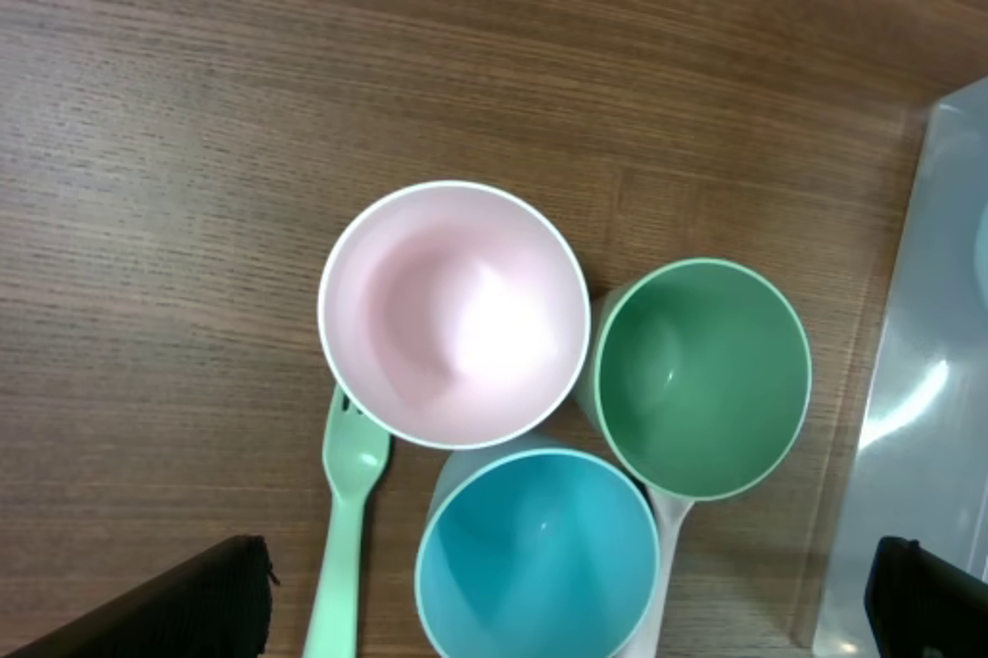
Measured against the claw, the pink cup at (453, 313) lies left.
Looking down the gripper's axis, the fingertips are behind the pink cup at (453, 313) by sixteen centimetres.
